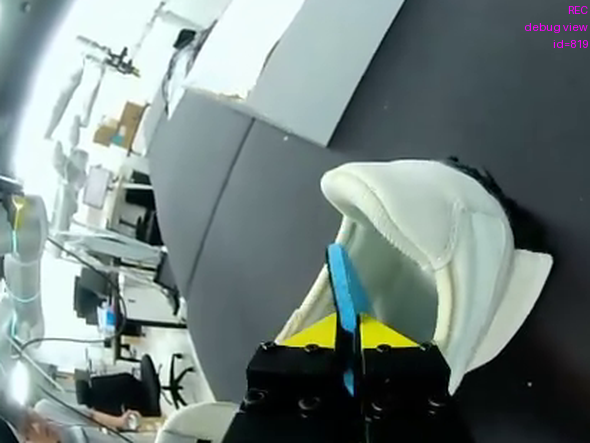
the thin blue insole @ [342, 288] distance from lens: 11.4cm
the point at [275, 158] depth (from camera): 36.9cm
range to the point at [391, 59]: 24.9cm
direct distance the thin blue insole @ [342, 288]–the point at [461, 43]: 22.0cm
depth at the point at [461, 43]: 19.0cm
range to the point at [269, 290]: 32.2cm
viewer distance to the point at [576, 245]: 11.0cm
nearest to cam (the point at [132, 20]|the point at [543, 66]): the point at [543, 66]
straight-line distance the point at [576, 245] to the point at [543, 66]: 12.5cm
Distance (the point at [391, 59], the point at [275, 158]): 18.1cm
